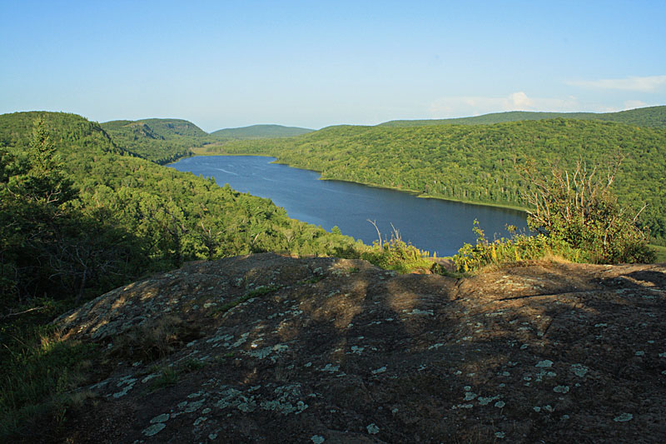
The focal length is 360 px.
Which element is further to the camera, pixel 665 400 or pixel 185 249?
pixel 185 249

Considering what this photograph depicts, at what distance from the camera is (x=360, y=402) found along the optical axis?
3.38 m

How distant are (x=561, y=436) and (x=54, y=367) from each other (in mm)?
6209

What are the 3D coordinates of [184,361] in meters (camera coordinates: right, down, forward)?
(-1.90, 1.78, 4.62)

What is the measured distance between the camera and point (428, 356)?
13.1 ft

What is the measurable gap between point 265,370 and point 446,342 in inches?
85.1

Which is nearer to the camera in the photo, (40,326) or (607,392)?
(607,392)

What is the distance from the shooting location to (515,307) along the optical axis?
481 cm

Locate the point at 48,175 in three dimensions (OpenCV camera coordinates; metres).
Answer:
(-15.66, -2.57, 19.95)

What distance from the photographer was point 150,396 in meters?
3.81

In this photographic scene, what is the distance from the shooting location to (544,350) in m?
3.73

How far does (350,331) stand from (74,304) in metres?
9.22

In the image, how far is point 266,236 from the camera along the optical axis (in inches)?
2446

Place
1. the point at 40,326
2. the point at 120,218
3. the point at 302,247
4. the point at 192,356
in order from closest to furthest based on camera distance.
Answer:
the point at 192,356, the point at 40,326, the point at 120,218, the point at 302,247

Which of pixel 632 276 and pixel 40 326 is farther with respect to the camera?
pixel 40 326

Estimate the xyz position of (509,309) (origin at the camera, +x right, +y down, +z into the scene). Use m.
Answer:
(2.33, 1.16, 4.80)

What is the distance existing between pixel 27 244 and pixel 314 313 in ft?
49.4

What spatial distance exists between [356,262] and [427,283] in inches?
90.4

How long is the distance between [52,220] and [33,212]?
0.76 metres

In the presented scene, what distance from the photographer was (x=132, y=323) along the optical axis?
662cm

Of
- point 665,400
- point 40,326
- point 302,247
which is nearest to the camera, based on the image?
point 665,400

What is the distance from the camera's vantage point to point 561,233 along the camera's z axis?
402 inches

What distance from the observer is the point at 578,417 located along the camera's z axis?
2.75m
